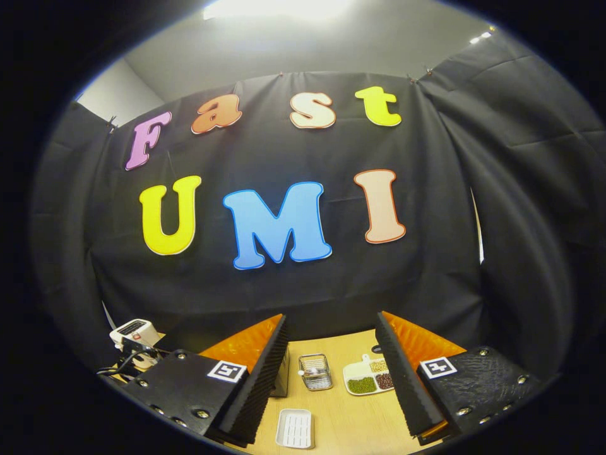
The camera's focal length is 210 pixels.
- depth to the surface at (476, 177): 21.7in
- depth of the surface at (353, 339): 24.1in
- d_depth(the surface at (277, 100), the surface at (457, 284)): 4.3in
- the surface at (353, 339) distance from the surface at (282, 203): 24.1in
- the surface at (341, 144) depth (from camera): 28.7in
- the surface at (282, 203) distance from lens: 28.0in
